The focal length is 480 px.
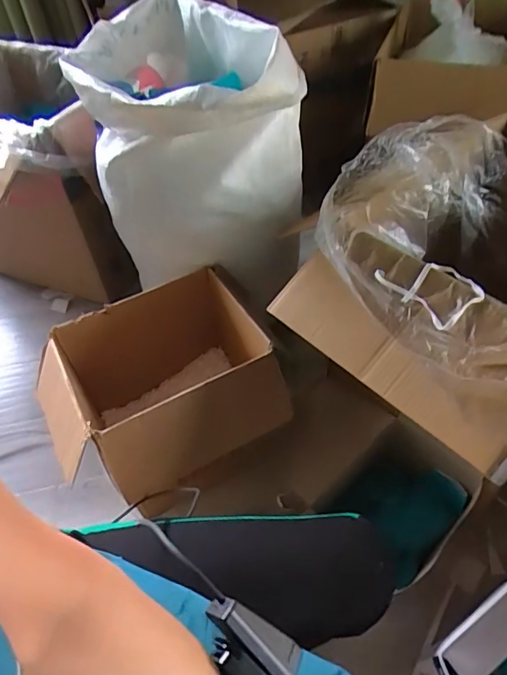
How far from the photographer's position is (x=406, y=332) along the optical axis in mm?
667

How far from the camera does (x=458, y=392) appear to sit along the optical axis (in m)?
0.602

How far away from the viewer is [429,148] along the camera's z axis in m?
0.941

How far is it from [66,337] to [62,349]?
0.092 feet

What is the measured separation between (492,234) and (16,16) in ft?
6.032

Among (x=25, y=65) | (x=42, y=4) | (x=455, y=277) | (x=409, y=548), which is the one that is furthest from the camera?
(x=42, y=4)

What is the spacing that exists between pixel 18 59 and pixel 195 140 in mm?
1143

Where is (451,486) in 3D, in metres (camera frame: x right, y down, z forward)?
(0.383, 0.288, 0.930)

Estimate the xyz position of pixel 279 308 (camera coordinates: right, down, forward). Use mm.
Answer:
(42, -46, 770)

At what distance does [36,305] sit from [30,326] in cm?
8.7

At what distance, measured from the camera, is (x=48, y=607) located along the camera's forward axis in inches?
10.43

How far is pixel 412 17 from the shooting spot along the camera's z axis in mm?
2086

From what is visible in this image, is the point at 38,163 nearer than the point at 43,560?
No

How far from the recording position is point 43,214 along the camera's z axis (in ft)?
4.298

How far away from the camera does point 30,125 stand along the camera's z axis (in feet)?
3.542

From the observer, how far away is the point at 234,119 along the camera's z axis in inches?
29.31

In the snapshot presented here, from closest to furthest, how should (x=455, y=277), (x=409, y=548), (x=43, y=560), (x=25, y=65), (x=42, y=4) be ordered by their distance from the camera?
(x=43, y=560) < (x=455, y=277) < (x=409, y=548) < (x=25, y=65) < (x=42, y=4)

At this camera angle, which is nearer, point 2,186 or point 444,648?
point 444,648

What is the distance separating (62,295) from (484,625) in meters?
1.428

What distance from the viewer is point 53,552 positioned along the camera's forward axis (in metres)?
0.273

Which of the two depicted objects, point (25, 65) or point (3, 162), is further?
point (25, 65)

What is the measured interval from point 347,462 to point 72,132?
94.5cm

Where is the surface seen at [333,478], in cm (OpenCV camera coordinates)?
(17.2, 30.5, 103.9)
